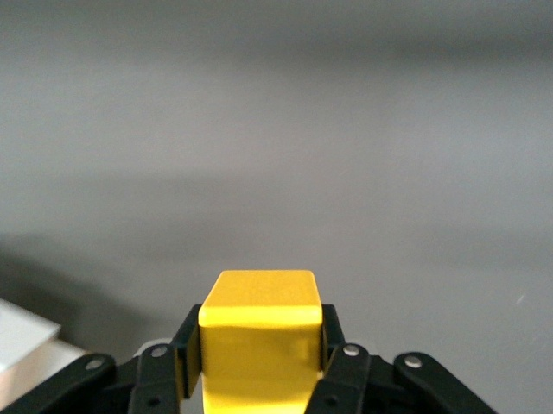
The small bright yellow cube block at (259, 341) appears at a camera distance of 5.3 in.
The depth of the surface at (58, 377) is 4.0 in.
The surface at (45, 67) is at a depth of 17.6 in.
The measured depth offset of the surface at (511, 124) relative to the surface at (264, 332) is 10.6 in.
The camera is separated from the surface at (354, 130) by 16.7 in.
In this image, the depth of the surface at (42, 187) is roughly 19.7 in.
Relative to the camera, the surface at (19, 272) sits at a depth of 21.6 in.
